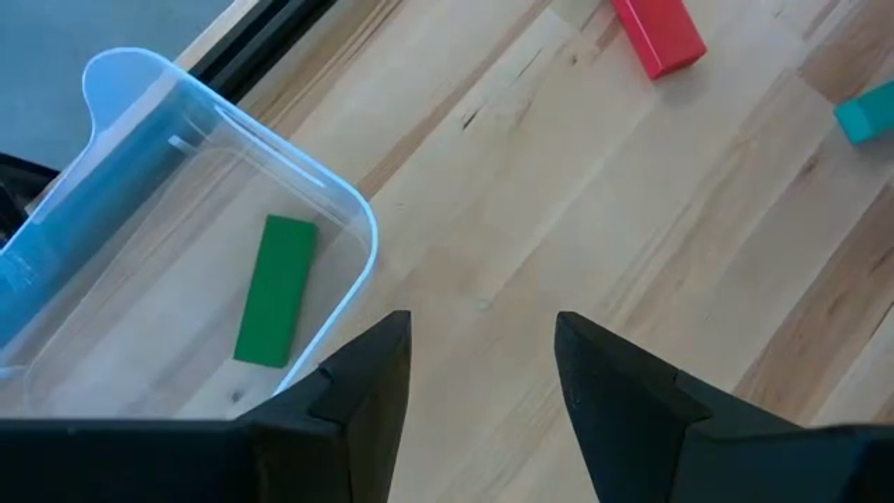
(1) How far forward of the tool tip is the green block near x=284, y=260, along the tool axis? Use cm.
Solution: That'd be 12.3cm.
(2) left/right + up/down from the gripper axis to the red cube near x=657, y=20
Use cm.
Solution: To center the red cube near x=657, y=20 on the tool axis, the gripper moves 10.8cm to the right and 9.5cm up.
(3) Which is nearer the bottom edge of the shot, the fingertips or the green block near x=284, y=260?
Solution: The fingertips are nearer the bottom of the shot than the green block near x=284, y=260.
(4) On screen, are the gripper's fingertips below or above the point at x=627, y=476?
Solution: The gripper's fingertips appear above the point at x=627, y=476 in the image.
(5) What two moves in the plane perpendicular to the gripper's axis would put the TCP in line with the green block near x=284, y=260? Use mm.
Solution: The gripper should go 97mm to the left and 27mm down.
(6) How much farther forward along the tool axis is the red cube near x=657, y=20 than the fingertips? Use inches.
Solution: Something like 7.6in.
